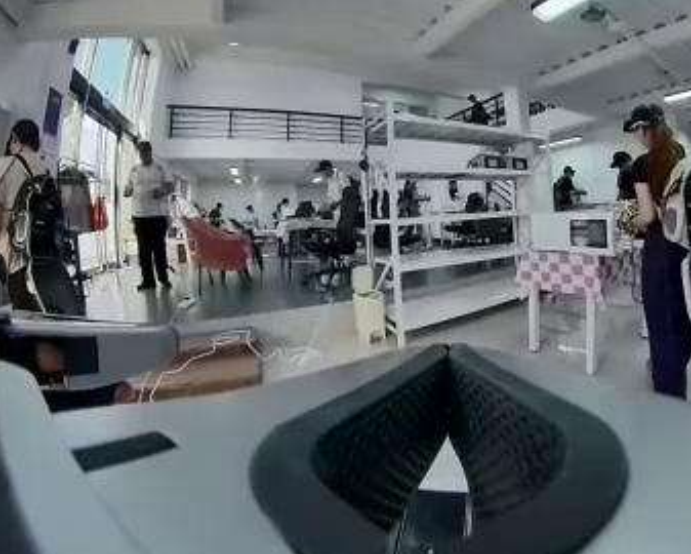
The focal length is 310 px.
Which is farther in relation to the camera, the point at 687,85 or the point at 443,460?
the point at 687,85

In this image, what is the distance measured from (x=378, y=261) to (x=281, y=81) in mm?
7157

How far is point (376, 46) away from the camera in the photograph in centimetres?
252.8

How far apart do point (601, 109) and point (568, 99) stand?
2.479 feet

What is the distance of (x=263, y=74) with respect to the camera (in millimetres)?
7387

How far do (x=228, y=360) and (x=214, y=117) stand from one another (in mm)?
7365

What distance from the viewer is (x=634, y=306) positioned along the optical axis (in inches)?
86.17

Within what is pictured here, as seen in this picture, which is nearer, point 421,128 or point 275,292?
point 421,128

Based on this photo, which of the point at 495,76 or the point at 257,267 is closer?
the point at 495,76

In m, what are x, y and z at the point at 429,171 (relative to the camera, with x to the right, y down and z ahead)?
(0.677, -0.876, 2.425)

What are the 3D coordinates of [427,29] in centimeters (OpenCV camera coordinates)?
(66.0, -240.7, 236.1)

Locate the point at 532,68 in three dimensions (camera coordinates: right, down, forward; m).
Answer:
(2.247, -2.621, 2.833)

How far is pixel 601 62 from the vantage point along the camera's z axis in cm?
210.8

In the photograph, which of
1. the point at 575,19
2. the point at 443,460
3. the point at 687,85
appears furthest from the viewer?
the point at 687,85

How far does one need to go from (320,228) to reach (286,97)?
5.62 m

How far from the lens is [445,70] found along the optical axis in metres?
2.87

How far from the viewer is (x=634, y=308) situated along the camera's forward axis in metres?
2.15

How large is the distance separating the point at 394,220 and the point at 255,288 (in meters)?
2.09

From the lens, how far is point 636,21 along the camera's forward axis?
1400mm

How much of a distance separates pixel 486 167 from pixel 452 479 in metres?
2.66

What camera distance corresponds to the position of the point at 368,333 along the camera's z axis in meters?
2.71

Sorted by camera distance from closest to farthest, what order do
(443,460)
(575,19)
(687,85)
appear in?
(443,460) → (575,19) → (687,85)

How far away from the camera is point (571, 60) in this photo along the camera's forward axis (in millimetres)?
2443
